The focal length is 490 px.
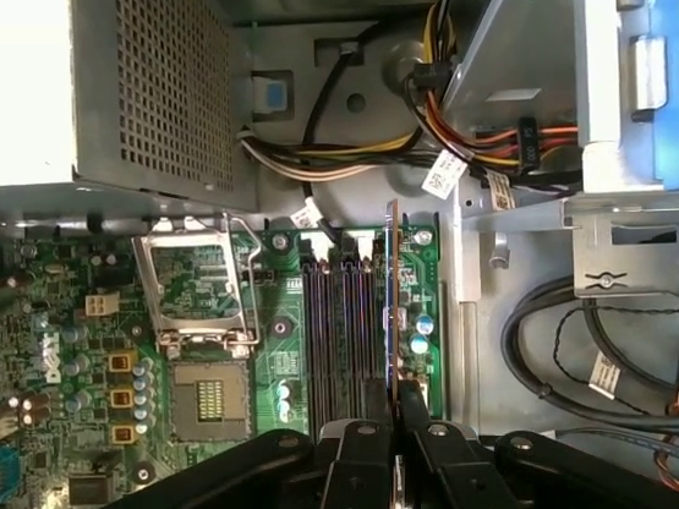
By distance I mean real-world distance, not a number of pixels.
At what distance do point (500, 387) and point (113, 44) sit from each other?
0.762 ft

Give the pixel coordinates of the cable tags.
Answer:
[447, 173]

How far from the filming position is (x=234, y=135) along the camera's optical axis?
0.222 meters

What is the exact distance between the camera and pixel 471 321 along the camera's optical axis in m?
0.255

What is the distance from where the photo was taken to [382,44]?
9.79 inches

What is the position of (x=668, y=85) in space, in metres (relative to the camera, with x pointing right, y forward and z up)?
(0.062, 0.087, 0.032)

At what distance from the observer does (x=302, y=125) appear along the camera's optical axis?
0.832 ft

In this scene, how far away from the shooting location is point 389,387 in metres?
0.166

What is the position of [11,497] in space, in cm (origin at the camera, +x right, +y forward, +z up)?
(-17.4, 26.4, -12.9)

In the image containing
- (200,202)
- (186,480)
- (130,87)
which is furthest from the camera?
(200,202)

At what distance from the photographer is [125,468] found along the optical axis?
0.259 meters

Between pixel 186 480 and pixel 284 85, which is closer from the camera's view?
pixel 186 480

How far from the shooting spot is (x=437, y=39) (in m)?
0.204

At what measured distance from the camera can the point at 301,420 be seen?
250 millimetres

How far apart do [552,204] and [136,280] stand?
213mm

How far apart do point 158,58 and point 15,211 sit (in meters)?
0.085

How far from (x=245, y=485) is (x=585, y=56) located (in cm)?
10.6

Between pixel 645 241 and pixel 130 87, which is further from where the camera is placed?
pixel 645 241
